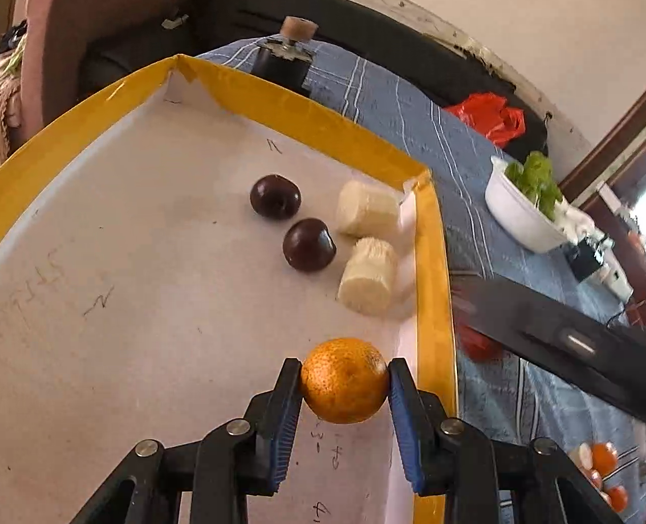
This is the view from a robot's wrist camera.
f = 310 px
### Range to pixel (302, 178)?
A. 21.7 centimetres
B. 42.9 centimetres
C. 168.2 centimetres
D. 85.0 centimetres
A.

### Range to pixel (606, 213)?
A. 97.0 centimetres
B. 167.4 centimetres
A.

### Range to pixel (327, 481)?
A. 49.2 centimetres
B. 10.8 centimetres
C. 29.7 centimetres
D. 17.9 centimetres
B.

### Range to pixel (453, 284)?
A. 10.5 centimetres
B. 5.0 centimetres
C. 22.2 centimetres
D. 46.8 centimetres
C.

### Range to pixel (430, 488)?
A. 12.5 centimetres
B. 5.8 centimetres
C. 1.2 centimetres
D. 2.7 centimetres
B.

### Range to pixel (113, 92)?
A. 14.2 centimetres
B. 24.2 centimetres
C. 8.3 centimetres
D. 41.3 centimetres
A.

